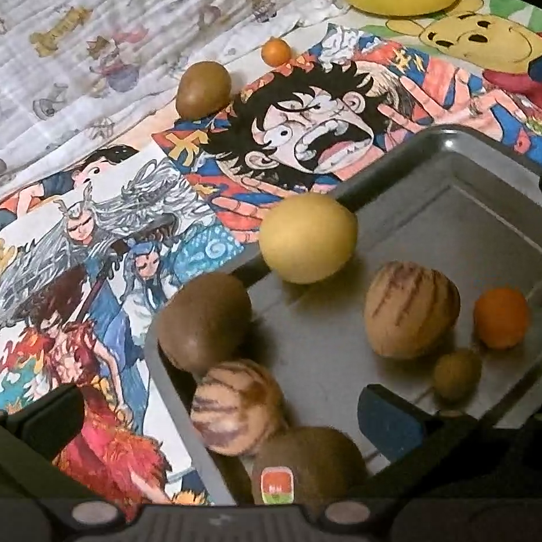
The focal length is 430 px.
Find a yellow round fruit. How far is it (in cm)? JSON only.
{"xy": [308, 238], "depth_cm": 24.9}
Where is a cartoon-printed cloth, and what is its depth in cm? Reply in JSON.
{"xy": [293, 130], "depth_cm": 37.6}
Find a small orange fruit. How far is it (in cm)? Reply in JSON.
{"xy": [501, 316], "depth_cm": 19.2}
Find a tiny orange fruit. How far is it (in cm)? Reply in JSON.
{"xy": [276, 52], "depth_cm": 43.7}
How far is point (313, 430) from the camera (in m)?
0.192
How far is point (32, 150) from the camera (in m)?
0.438
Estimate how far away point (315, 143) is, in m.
0.357
